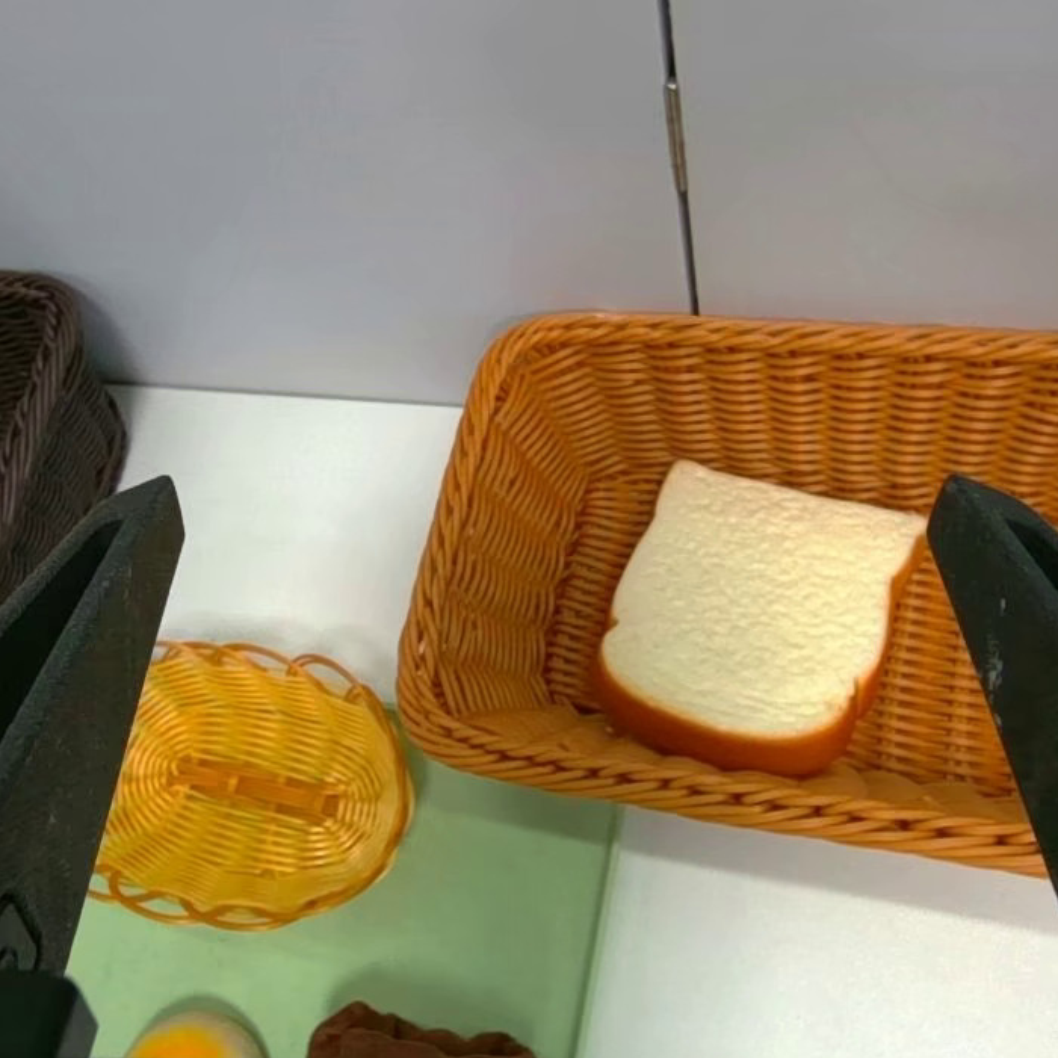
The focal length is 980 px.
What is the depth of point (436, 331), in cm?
46.4
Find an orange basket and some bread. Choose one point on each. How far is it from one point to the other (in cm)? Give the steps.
Orange basket: at (851, 816), depth: about 31.4 cm
Bread: at (762, 605), depth: about 37.7 cm
Gap in the image plane: about 6.5 cm
Depth gap = 37.7 - 31.4 = 6.3 cm
Distance = sqrt(gap in the image plane^2 + depth gap^2) = sqrt(6.5^2 + 6.3^2) = 9.1 cm
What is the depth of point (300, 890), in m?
0.404
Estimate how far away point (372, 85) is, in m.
0.333
